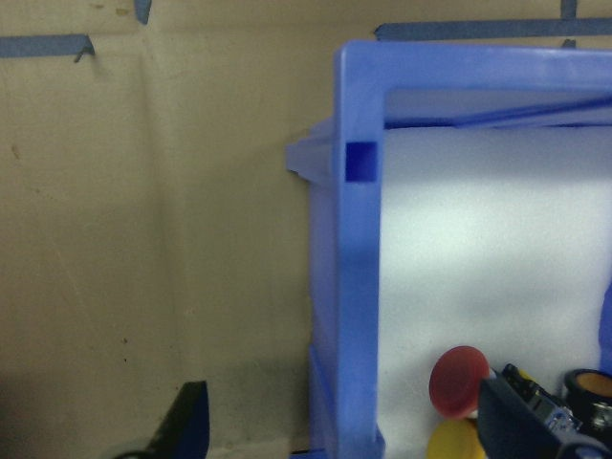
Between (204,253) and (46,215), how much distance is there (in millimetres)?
83

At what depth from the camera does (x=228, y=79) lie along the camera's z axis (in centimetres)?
23.1

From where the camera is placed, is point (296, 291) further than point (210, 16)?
Yes

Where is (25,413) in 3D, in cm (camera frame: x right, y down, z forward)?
(-15.9, 10.3, 24.5)

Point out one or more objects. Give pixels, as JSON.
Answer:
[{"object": "switch bin", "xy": [359, 240]}]

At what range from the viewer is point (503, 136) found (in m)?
0.255

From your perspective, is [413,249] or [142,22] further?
[413,249]

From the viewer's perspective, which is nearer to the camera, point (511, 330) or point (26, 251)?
point (26, 251)

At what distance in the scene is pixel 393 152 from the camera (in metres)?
0.247

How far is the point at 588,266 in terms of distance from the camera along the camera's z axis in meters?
0.279

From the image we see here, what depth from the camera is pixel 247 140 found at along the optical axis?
0.780ft

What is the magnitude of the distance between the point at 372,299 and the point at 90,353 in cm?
18.5

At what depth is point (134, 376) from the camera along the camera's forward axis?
9.88 inches

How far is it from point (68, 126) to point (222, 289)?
0.116 meters

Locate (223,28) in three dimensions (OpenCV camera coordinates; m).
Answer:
(-0.044, -0.103, 0.226)

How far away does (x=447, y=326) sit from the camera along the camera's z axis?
0.889 feet

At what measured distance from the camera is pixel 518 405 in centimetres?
12.4

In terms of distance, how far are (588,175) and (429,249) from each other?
0.355 feet
